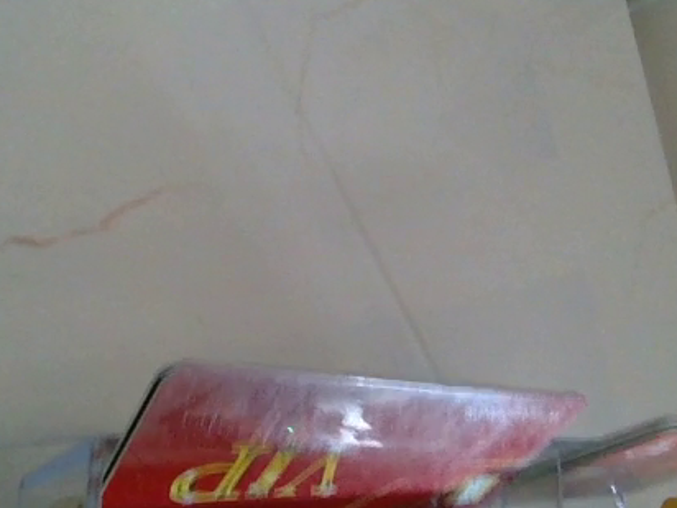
Comparing point (247, 83) and point (124, 293), the smaller distance from the camera belongs to point (124, 293).
Point (247, 58) lies at roughly 24 cm from the camera.
The camera is separated from point (424, 222) by 28 cm.
